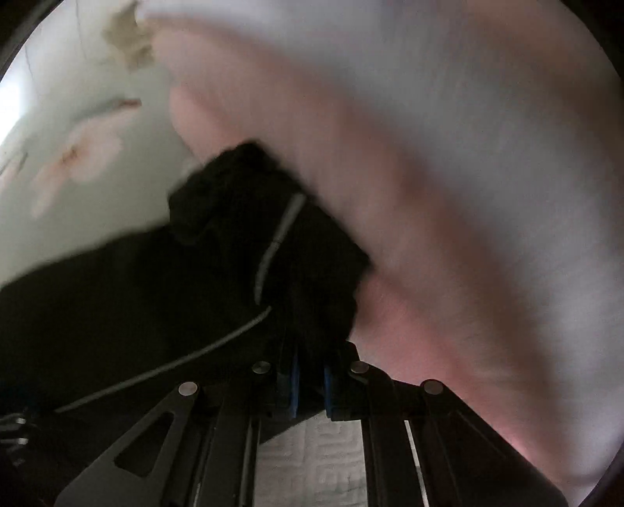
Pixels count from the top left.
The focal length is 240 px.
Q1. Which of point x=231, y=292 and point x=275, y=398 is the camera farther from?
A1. Point x=231, y=292

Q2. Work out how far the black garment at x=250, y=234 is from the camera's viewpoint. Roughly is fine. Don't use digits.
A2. Eleven centimetres

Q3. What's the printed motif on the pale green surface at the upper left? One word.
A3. Flower

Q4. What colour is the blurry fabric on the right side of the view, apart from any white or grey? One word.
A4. Pink

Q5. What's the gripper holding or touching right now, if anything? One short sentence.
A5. It's gripping a piece of black fabric with thin light lines on it.

